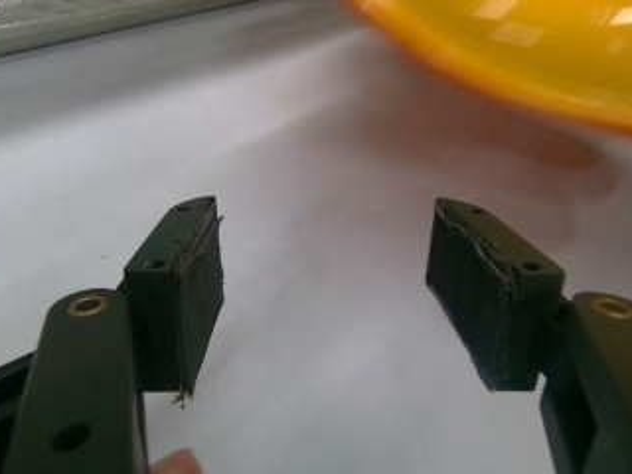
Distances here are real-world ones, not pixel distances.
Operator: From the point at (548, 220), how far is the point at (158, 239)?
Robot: 201 mm
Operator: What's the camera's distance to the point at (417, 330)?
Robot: 163 mm
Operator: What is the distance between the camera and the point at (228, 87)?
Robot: 203 mm
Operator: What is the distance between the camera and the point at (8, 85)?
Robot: 168 mm
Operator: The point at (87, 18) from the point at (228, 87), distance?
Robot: 70 mm
